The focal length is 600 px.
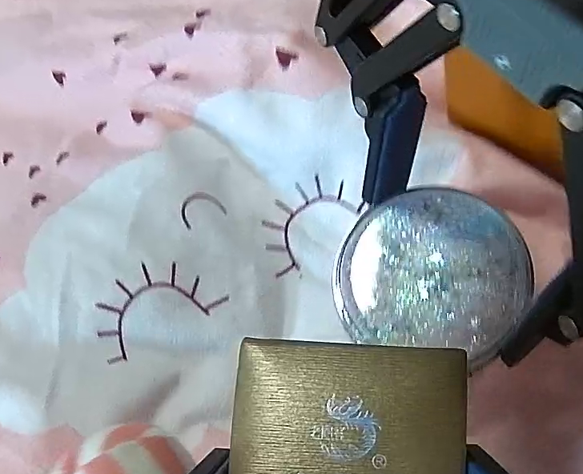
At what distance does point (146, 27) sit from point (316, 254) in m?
0.213

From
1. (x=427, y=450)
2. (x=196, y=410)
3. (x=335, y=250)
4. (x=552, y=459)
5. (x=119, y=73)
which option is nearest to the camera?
(x=427, y=450)

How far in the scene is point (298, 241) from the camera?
28.7cm

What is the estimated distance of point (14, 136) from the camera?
0.412 m

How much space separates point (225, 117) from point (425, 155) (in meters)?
0.104

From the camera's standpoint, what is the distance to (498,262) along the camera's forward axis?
0.629 ft

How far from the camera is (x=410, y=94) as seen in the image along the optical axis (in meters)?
0.181

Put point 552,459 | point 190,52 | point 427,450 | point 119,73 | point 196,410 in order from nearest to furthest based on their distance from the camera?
1. point 427,450
2. point 552,459
3. point 196,410
4. point 190,52
5. point 119,73

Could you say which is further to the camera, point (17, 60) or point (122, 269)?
point (17, 60)

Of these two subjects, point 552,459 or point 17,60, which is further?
point 17,60

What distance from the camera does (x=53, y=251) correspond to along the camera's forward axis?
0.269 meters

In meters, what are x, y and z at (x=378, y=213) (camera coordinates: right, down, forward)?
(0.031, -0.009, 0.211)

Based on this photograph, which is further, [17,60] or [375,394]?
[17,60]

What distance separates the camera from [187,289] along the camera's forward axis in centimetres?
26.4

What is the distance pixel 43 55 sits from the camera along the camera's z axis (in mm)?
427

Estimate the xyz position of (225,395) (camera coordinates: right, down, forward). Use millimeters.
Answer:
(-29, 66, 246)

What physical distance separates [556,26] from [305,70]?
0.633 feet

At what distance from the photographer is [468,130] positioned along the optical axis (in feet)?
0.975

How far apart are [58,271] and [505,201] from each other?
20.6 cm

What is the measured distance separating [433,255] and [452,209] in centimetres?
1.8

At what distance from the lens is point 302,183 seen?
0.952 feet

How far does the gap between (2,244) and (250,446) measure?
0.664 ft

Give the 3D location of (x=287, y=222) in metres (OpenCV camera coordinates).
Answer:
(-0.002, -0.007, 0.291)
